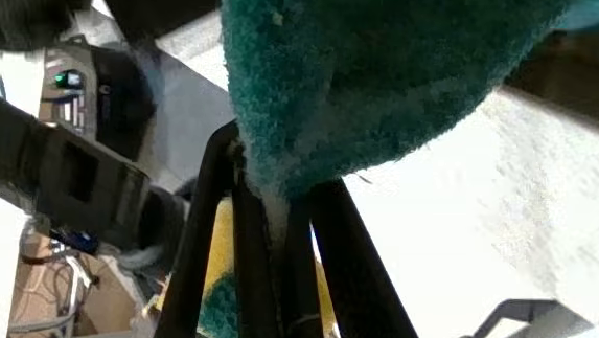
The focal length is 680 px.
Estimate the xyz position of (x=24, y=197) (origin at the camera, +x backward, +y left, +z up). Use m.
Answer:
(-0.489, 0.208, -0.021)

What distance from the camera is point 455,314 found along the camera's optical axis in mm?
1436

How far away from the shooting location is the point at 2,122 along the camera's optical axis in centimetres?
46.8

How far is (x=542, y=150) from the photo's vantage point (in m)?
0.420

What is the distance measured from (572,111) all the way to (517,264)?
0.096 metres

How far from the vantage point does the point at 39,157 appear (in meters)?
0.492

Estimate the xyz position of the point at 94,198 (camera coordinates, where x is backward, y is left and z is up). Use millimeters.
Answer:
(-533, 167, -24)

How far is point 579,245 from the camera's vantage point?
0.405m

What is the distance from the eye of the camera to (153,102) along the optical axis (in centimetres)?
235.3

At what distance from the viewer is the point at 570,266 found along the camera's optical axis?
0.409 m

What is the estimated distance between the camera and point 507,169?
1.440ft

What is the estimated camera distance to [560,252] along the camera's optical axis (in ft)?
1.352

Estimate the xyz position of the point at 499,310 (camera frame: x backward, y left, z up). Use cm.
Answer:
(-117.7, -32.6, -23.5)
